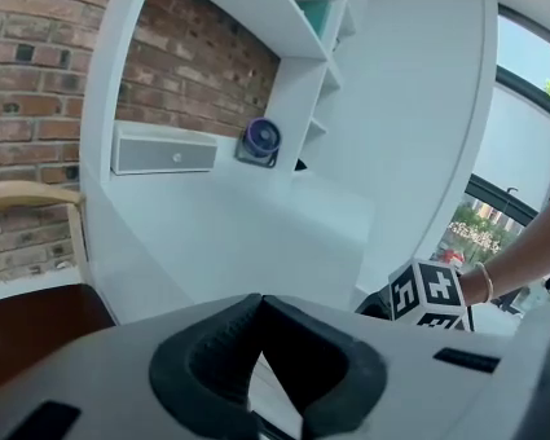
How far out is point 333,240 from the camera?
0.335 m

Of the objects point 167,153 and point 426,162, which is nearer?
point 167,153

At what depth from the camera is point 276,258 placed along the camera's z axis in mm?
231

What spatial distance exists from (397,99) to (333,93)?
0.353 meters

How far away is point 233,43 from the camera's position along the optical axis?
0.569 meters

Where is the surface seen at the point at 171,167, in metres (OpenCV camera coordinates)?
(-0.215, -0.107, 0.364)

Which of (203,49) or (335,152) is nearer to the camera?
(203,49)

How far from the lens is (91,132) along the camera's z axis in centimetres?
23.2

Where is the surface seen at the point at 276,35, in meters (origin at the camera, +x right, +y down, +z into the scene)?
(0.018, -0.668, 0.535)

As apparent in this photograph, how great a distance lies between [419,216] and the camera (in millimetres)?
985

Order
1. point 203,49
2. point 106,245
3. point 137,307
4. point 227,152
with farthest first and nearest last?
point 227,152
point 203,49
point 106,245
point 137,307

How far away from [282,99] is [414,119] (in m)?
0.716

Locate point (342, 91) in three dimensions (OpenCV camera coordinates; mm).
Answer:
(378, -688, 907)

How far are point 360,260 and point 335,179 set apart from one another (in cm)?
85.6

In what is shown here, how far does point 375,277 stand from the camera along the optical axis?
3.821 ft

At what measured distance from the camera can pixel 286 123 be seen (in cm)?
78.0

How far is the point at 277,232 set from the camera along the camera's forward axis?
0.966 ft

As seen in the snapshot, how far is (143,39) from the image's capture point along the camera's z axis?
33.1cm

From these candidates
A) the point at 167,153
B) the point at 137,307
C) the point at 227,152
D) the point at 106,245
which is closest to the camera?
the point at 137,307

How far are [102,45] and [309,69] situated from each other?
742mm

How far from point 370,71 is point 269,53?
1.804ft

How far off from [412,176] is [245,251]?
109.2 cm

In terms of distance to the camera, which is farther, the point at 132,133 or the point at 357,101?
the point at 357,101
